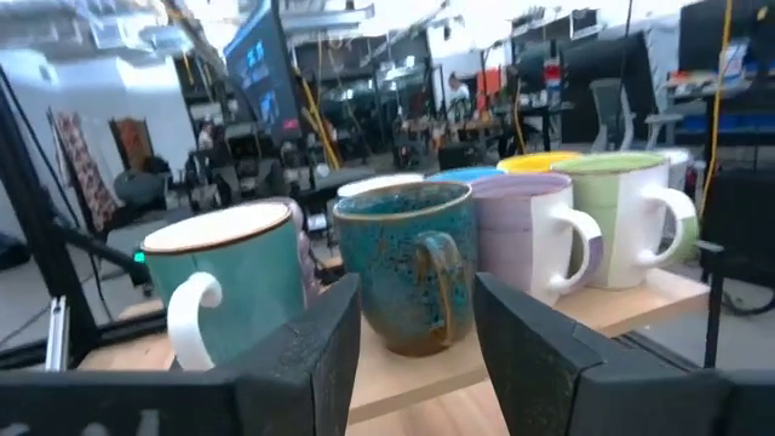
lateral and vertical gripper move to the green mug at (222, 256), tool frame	10.3 centimetres left; 4.1 centimetres down
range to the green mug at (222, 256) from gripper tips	15.2 centimetres
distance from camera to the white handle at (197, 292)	20.4 centimetres
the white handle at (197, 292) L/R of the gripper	Left
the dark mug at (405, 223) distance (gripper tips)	12.6 centimetres
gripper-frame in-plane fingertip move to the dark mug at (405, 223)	0.2 centimetres right; 2.9 centimetres down
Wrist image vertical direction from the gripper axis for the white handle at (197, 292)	Down
